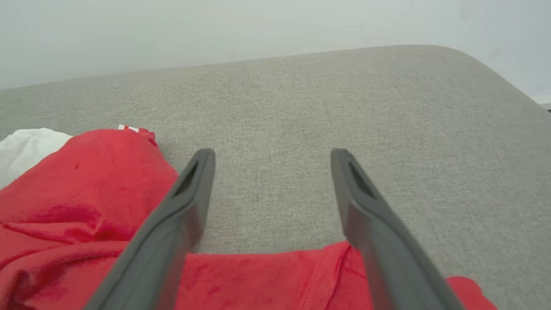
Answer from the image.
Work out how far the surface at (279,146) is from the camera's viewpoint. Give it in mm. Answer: 281mm
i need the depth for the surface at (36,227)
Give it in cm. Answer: 17.4cm
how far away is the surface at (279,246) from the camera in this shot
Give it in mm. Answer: 213mm
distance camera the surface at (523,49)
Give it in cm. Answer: 64.6cm
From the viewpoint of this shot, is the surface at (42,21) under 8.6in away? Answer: no
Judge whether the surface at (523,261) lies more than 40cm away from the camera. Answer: no
